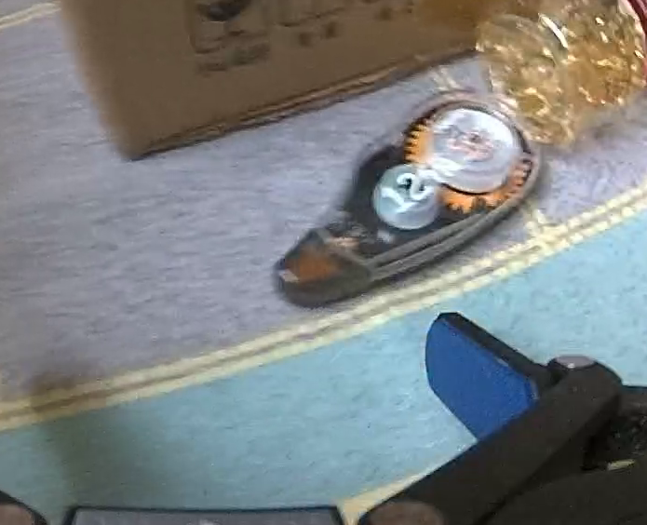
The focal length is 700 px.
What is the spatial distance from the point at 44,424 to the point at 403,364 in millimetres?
87

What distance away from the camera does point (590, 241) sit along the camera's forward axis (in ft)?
0.612

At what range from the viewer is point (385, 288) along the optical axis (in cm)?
17.7

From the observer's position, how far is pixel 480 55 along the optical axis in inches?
7.87

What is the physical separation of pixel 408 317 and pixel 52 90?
13.1cm

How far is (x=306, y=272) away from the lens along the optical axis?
17.4 centimetres

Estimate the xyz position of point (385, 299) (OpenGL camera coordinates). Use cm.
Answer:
(1.6, -0.9, -17.6)

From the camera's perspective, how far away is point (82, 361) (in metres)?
0.163

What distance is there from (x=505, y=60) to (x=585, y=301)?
7.3cm

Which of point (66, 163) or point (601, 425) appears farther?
point (66, 163)

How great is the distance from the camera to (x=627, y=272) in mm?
182

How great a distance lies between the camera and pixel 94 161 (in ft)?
0.632

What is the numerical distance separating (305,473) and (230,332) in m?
0.040

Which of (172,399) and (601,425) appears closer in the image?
(601,425)

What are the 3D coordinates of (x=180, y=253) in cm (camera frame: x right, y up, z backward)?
(-3.7, 0.2, -17.9)

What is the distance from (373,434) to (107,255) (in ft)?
0.272

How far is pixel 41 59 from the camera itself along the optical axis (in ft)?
0.697

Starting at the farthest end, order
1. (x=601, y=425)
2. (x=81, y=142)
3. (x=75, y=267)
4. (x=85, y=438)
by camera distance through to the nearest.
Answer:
1. (x=81, y=142)
2. (x=75, y=267)
3. (x=85, y=438)
4. (x=601, y=425)

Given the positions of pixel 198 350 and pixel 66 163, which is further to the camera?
pixel 66 163

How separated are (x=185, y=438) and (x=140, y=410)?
0.013m

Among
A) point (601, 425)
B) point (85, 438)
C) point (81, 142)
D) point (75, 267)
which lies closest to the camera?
point (601, 425)

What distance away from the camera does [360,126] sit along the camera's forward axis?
0.665ft

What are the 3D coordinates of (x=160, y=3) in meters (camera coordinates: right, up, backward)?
(-0.037, 0.060, -0.149)
